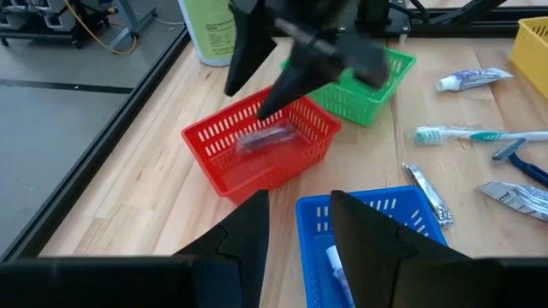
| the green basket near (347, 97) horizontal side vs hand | right |
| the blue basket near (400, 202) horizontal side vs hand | right |
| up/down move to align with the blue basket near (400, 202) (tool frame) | 7.2 cm down |
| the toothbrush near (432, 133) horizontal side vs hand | right |
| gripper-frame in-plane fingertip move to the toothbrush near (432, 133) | 18.4 cm right, 3.5 cm down |
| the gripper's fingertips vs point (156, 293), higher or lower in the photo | higher |
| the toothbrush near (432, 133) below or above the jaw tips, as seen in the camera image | above |
